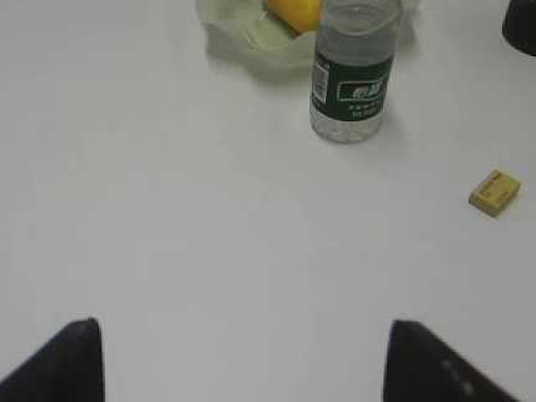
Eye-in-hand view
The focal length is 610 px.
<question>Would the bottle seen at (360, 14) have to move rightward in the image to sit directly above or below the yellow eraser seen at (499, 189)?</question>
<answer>yes</answer>
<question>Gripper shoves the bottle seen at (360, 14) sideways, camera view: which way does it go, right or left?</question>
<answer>right</answer>
